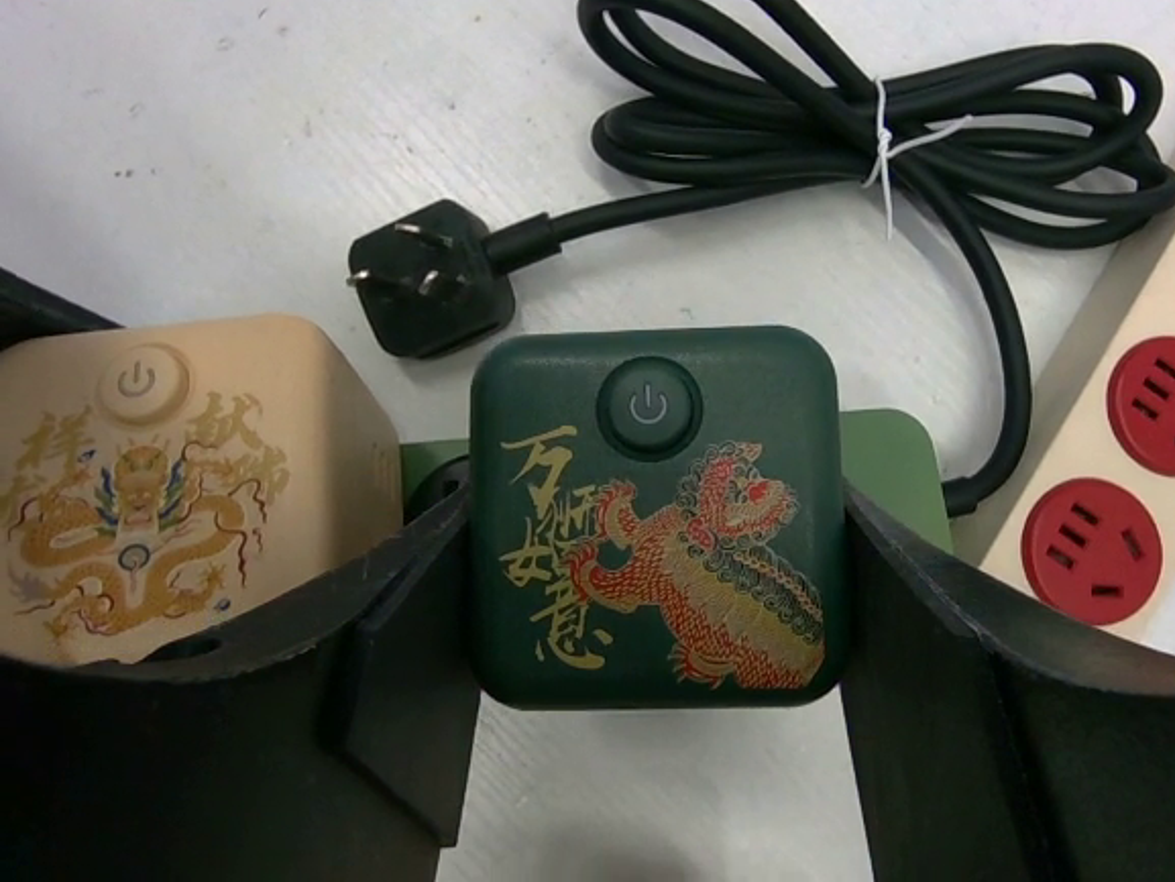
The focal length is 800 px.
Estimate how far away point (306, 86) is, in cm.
22.5
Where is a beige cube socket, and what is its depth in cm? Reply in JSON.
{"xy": [192, 469], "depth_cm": 12.6}
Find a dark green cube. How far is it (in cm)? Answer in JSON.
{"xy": [658, 567], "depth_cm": 11.5}
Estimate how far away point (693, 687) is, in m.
0.112
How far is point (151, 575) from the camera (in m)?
0.120
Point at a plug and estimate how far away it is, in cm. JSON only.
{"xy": [428, 276], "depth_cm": 19.7}
